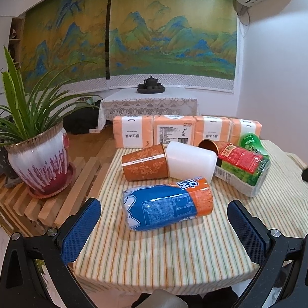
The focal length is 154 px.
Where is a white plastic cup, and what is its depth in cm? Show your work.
Position in the image: (191, 163)
Edge pixels: (166, 157), (214, 170)
Span in pixels = √((214 − 166)² + (170 − 157)²) = 50 px
True span ≈ 9.3 cm
Depth = focal length × true span ÷ span in pixels = 154 × 9.3 ÷ 50 = 28.6 cm
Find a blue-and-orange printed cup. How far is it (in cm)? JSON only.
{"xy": [168, 204], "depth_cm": 19.5}
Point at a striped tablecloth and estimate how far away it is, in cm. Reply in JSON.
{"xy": [163, 253], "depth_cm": 18.4}
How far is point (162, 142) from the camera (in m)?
0.433
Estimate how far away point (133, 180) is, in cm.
31.8
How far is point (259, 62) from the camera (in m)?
1.172
